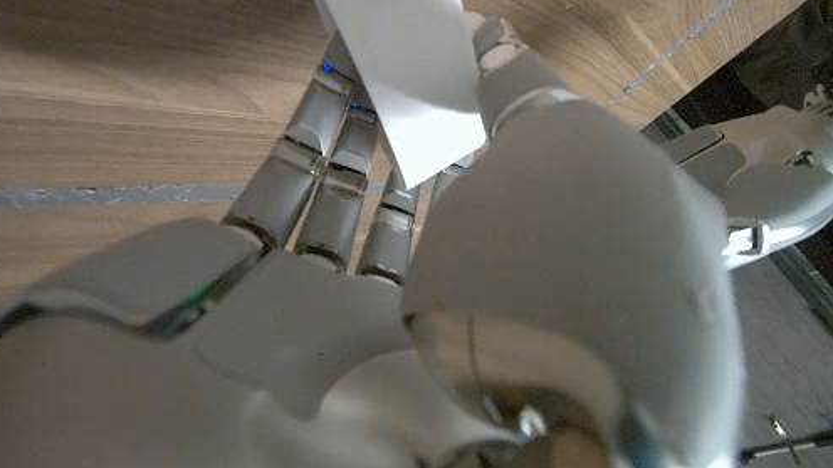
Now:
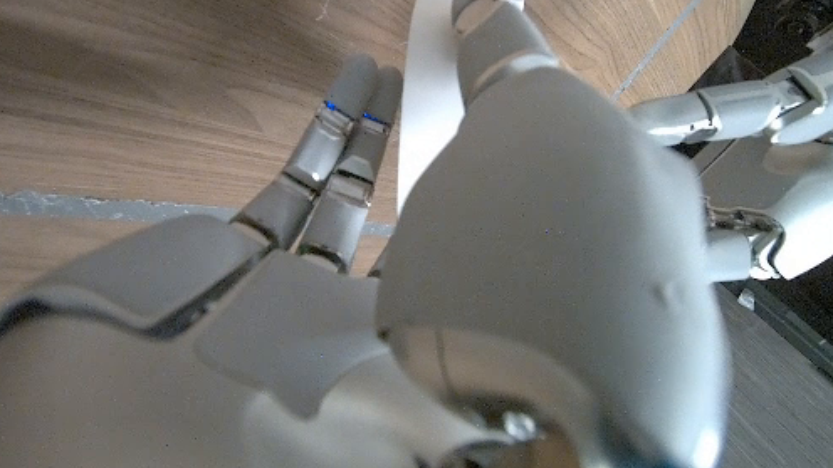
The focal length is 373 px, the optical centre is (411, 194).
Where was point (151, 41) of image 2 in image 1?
[120, 32]
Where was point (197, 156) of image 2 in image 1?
[192, 142]
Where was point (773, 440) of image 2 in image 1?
[748, 363]
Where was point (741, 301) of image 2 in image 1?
hidden
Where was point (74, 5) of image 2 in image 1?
[13, 0]
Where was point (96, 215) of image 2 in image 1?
[92, 202]
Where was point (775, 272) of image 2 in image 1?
moved
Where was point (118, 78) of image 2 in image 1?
[87, 74]
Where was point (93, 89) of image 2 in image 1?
[60, 89]
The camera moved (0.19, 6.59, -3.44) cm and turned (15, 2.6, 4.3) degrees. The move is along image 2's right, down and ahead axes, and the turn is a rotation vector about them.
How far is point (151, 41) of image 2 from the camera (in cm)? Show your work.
In image 1: (120, 32)
Lens distortion: small, but non-square pixels can throw off triangulation
Depth: about 20.6 cm
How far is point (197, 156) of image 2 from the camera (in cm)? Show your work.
In image 1: (192, 142)
Lens distortion: small
Corrected for the turn = (192, 142) rotated by (-15, -2.6, -4.3) degrees = (168, 258)
Disparity in y = 258 - 156 = 102 px
Pixels from centre = 258 - 194 = 64 px
Depth = (focal length * move down - pixels from centre * move ahead) / disparity = (373 * 6.59 - 64 * (-3.44)) / 102 = (2458.07 - (-220.16)) / 102 = 2678.23 / 102 = 26.3 cm
